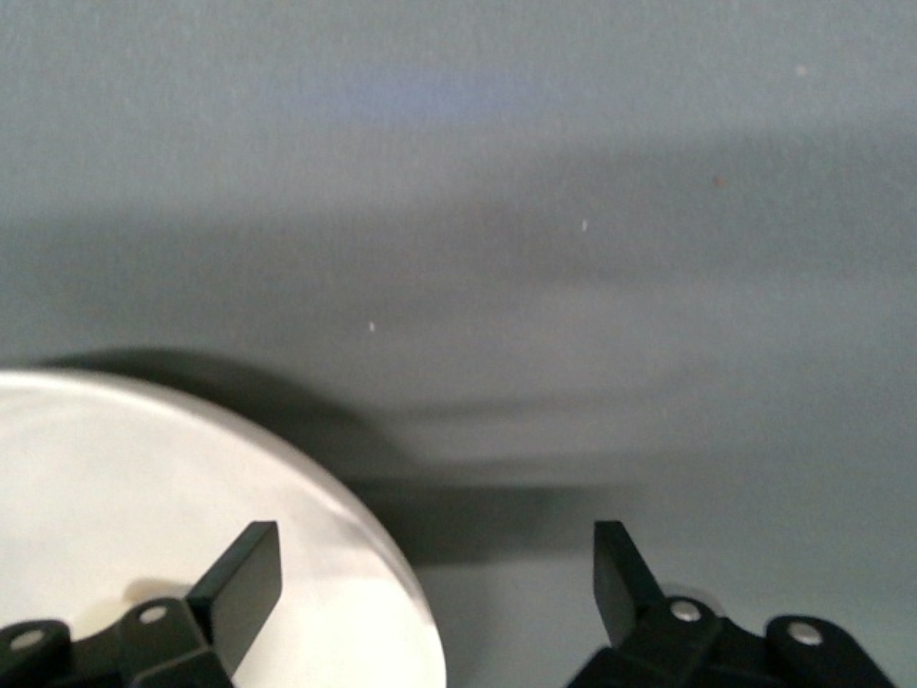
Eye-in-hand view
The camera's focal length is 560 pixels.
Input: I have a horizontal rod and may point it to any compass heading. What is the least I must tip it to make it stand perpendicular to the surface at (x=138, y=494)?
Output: 89°
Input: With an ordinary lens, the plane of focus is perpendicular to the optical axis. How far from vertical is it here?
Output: 64°
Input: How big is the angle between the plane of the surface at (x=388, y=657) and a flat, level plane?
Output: 25°
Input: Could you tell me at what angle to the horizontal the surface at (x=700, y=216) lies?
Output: 0°
